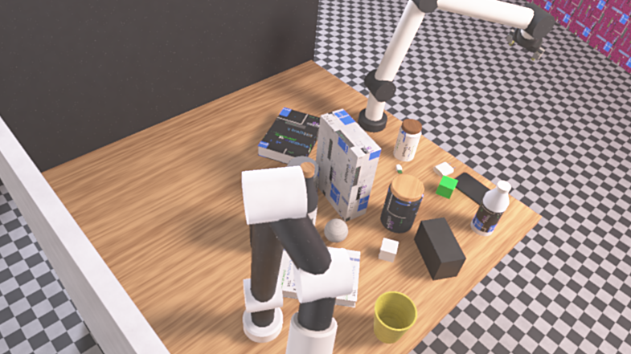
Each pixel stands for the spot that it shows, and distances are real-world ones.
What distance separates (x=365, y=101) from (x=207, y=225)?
0.687 meters

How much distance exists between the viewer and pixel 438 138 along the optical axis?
100.40 inches

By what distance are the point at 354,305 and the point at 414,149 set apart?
508mm

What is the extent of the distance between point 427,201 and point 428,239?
0.196m

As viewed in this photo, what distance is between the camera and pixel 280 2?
1417 millimetres

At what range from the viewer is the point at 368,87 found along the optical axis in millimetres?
1343

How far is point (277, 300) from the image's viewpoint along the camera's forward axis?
85.0 centimetres

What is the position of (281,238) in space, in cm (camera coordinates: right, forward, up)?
(-3.9, 55.0, -7.3)

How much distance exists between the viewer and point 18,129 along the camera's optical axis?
1101 mm

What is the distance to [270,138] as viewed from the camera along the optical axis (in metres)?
1.314

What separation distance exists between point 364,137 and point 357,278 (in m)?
0.314

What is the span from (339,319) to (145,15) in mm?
849

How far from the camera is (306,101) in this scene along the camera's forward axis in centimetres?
150.4

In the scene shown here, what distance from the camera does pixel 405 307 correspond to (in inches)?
37.41

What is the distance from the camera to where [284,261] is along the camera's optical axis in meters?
1.044

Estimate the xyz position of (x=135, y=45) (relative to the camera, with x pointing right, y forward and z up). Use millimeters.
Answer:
(-446, 1177, 327)

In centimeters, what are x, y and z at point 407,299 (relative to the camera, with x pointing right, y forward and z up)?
(18.5, 93.9, -24.9)

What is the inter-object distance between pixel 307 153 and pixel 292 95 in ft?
0.991
